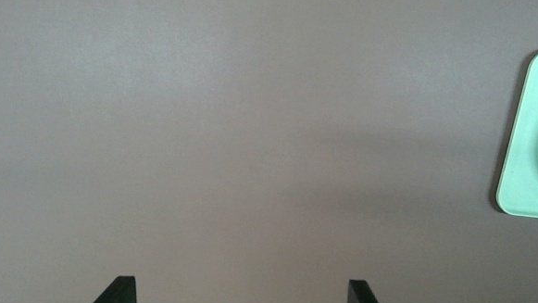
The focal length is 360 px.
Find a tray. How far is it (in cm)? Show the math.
Pixel: (531, 151)
Edge pixels: (526, 69), (526, 216)
Span in the image = 216 - 69 = 147 px
True span ≈ 24.1 cm
Distance from the camera = focal length × true span / span in the image = 360 × 24.1 / 147 = 59.0 cm
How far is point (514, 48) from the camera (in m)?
0.549
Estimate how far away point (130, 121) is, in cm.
56.6
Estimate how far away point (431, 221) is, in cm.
60.0
